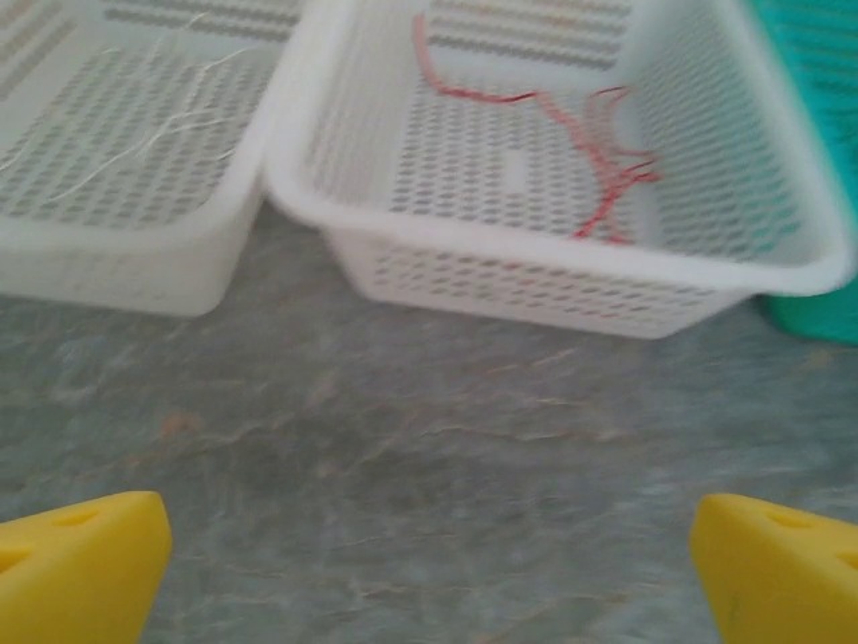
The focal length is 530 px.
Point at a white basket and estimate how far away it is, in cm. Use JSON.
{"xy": [448, 201], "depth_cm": 36.7}
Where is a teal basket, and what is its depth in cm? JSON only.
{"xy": [814, 32], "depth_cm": 44.3}
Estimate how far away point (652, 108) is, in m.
0.408
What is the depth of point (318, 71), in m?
0.275
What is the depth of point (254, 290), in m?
0.318
